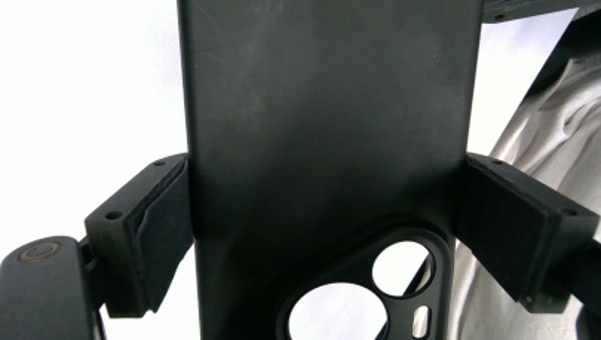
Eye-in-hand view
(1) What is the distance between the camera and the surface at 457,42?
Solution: About 7.6cm
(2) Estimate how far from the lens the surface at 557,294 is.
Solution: About 6.4cm
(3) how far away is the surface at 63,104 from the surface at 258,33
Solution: About 13.1cm
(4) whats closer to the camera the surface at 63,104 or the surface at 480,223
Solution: The surface at 480,223
